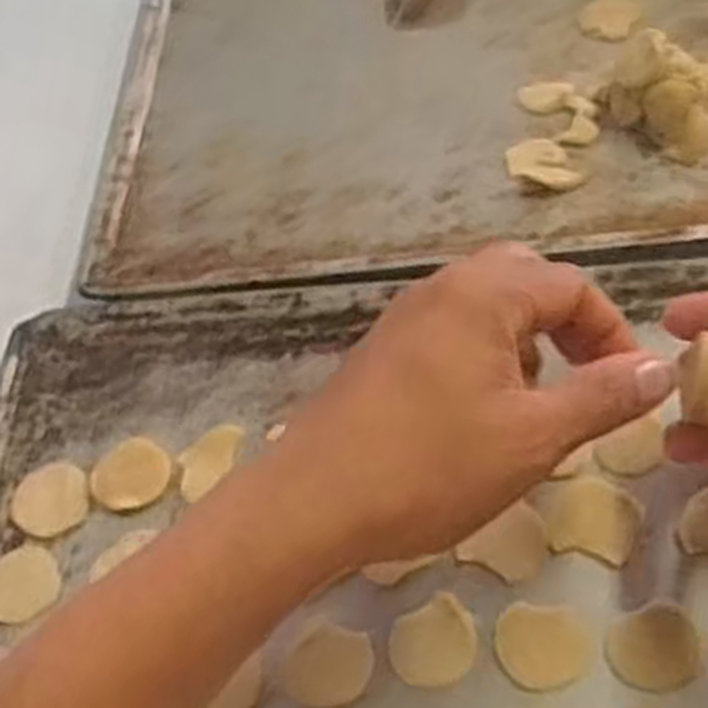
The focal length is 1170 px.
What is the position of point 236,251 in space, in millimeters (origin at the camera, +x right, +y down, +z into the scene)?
(-56, -50, 571)

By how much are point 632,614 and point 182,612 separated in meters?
0.178

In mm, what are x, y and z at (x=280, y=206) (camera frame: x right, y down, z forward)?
(-36, -75, 592)

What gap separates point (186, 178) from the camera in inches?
23.93

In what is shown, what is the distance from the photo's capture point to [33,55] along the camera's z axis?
28.94 inches

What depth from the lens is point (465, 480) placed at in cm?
35.2

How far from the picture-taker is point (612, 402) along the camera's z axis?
0.370 m

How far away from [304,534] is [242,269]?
0.802ft

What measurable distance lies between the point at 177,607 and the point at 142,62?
0.429 metres

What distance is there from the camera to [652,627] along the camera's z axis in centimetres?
41.9

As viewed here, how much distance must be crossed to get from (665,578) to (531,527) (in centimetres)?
5.4

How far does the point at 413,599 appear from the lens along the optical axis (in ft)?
1.455

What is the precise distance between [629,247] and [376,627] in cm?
20.4

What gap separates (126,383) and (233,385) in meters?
0.049

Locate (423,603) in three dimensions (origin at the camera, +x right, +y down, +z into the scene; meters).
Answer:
(0.027, 0.092, 0.442)

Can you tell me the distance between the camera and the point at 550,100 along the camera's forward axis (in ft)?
1.990

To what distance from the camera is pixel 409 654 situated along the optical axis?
0.432 meters

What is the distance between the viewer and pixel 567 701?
0.411m
